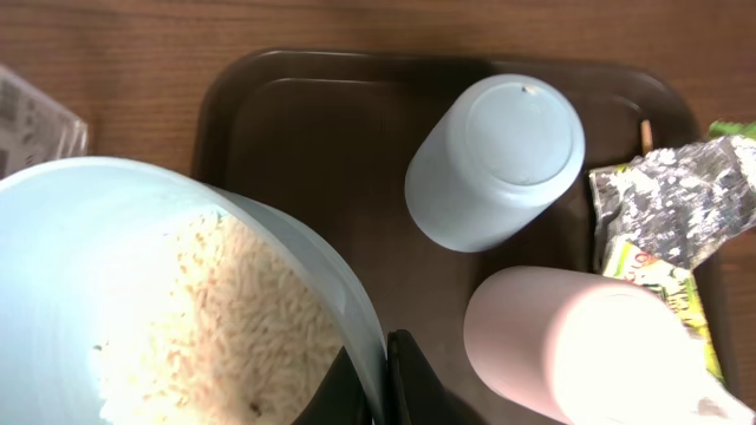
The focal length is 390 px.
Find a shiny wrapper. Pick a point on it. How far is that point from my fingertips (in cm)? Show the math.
Where the fingertips would meet: at (377, 349), depth ≈ 9.5 cm
Shiny wrapper: at (673, 198), depth ≈ 20.3 cm
Forward = object depth − fingertip depth = 20.3 − 9.5 = 10.8 cm
Right of the fingertips ≈ 15.7 cm
Down from the fingertips ≈ -4.1 cm
Straight-line distance = √(forward² + right² + down²) = √(10.8² + 15.7² + (-4.1)²) = 19.5 cm
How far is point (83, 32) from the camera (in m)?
0.250
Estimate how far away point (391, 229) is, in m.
0.230
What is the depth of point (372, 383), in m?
0.068
